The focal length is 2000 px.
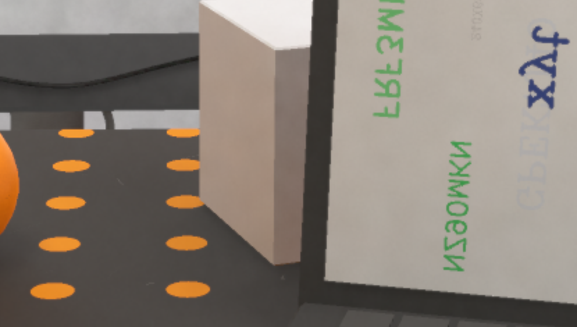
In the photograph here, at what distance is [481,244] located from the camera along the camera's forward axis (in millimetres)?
669

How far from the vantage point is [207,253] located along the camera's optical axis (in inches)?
30.12

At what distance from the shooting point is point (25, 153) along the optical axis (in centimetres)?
88.2

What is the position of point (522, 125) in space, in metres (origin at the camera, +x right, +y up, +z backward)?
(0.077, 0.012, -0.660)

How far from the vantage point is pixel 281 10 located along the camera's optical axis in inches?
30.79

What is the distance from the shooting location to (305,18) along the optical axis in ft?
2.524

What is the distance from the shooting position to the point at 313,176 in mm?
679

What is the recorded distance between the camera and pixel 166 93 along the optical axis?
207.3cm

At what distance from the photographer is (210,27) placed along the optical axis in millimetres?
788

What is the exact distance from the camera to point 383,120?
2.199 feet

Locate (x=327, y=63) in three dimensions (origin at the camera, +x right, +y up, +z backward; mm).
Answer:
(13, 34, -672)
